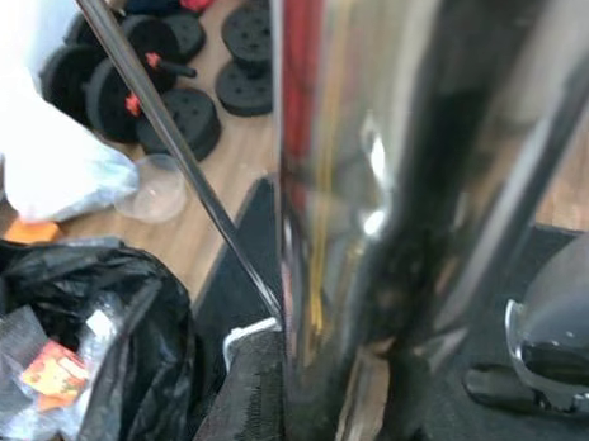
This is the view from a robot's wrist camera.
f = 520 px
In camera coordinates, the surface at <483, 17> has a depth of 4.1 centimetres.
The camera sees the surface at <250, 122> at a depth of 117.8 centimetres.
In this image, the depth of the surface at <262, 287> is roughly 69.8 centimetres.
Of the two, the surface at <80, 200> and the surface at <93, 304>, the farther is the surface at <80, 200>.
Between the surface at <580, 186> and the surface at <483, 84>, the one closer to the camera is the surface at <483, 84>.
A string stretched from the surface at <483, 84> to the surface at <250, 122> would measure 115.8 centimetres.
